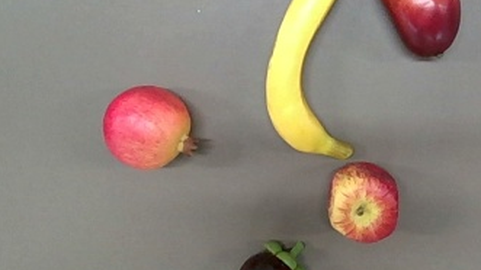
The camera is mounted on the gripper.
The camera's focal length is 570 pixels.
**Is the apple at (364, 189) narrow enough for fingers limited to a 4 centimeters opening?**
No

**Which lateral direction should the apple be displaced in so that it is horizontally centred in the frame, the camera remaining stationary?**
Left

**How must the apple at (364, 189) translate in the camera frame (left/right, up/down, forward/back) to arrive where the banana at (295, 122) is? Measure in cm. A rough figure will do.**
Left: 6 centimeters / up: 6 centimeters / forward: 2 centimeters

